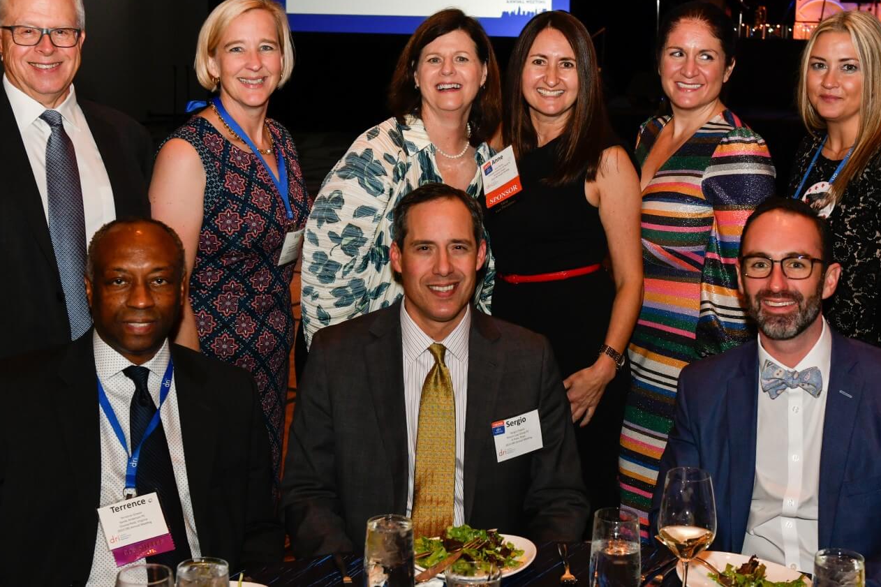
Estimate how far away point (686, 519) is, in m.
1.74
